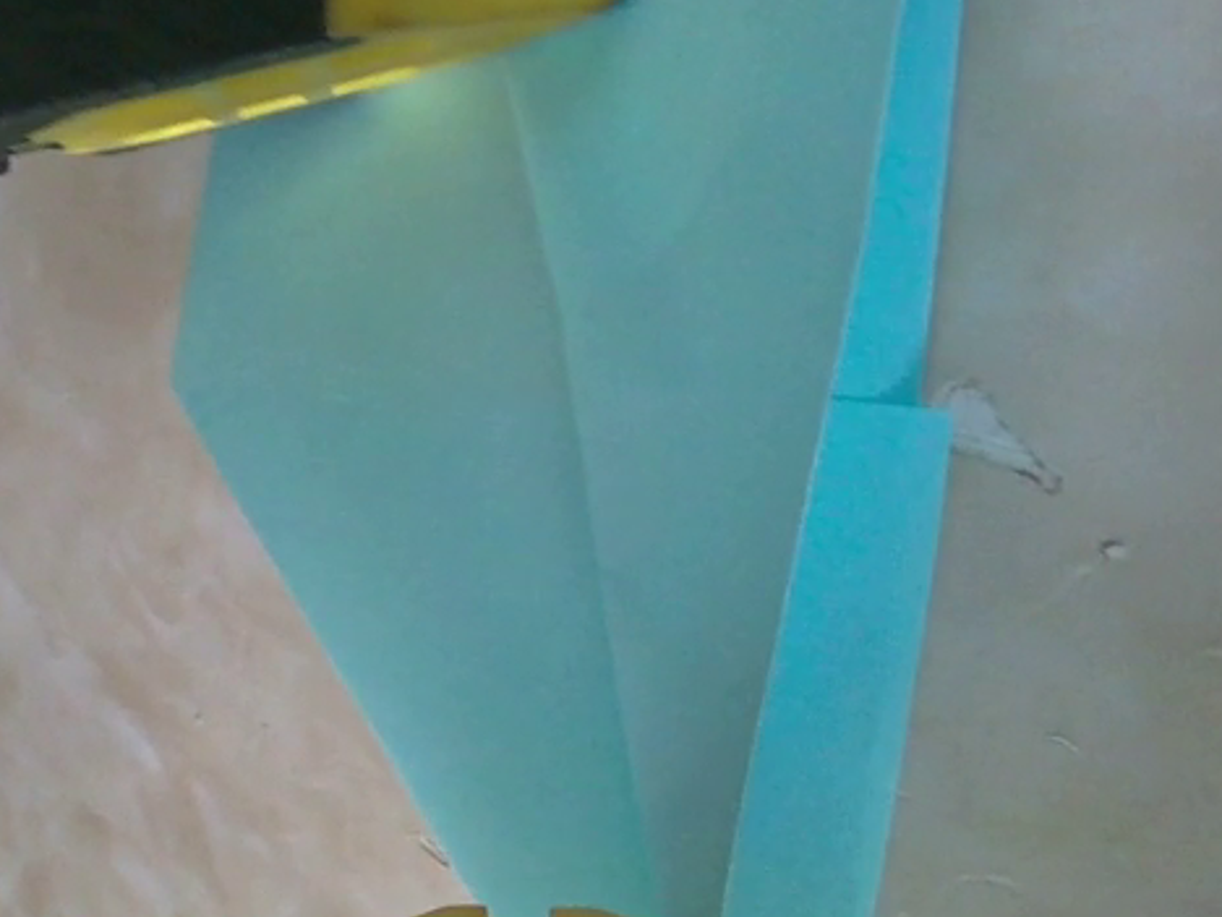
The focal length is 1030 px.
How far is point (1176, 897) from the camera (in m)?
0.086
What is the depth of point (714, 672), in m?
0.110
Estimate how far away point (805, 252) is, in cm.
10.0
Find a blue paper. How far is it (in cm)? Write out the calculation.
Location: (818, 800)
Opposite edges: (771, 682), (910, 706)
Apparent size = √((910 - 771)² + (706 - 682)²) = 141 px
True size ≈ 1.4 cm
Distance = focal length · true size / apparent size = 1030 · 1.4 / 141 = 10.2 cm
